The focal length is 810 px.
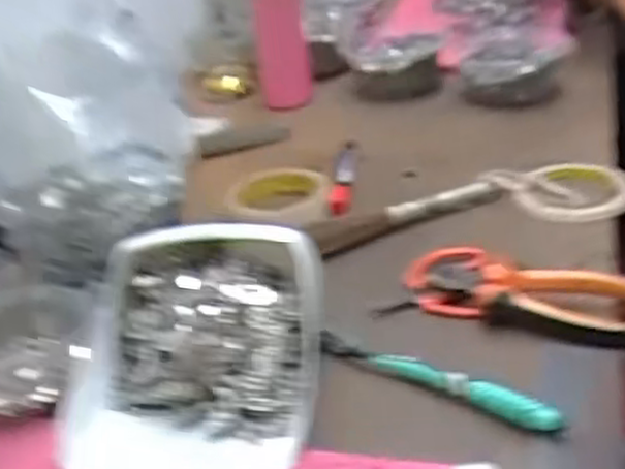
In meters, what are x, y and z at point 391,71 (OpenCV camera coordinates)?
(0.098, -0.204, 1.012)

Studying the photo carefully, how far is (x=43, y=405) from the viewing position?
1.733ft

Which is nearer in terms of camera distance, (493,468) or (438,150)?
(493,468)

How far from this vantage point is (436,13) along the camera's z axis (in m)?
1.26

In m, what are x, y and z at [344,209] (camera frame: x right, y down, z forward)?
(0.029, -0.023, 0.736)

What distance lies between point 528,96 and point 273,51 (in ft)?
1.48

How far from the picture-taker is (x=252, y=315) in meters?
0.53

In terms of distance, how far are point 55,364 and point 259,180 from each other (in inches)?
12.11

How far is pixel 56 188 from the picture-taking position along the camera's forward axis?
61.4 cm

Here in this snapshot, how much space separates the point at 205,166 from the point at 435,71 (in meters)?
0.34

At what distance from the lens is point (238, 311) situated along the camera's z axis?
20.86 inches

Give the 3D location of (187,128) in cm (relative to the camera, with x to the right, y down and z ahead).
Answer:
(-14.0, -11.9, 90.9)

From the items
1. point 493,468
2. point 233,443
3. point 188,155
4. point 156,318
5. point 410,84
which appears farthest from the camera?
point 410,84

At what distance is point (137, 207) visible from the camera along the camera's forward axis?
0.60 meters

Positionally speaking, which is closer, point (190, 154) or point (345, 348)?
point (345, 348)

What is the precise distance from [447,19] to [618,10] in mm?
246

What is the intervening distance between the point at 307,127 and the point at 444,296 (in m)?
0.39

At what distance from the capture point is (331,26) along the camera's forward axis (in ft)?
3.64

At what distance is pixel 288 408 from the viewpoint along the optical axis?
0.49 meters

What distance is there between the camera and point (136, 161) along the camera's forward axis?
628 mm

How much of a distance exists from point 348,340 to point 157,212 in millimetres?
176

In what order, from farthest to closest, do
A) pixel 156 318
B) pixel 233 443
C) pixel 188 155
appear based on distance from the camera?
1. pixel 188 155
2. pixel 156 318
3. pixel 233 443

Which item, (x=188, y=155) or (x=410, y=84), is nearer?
(x=188, y=155)
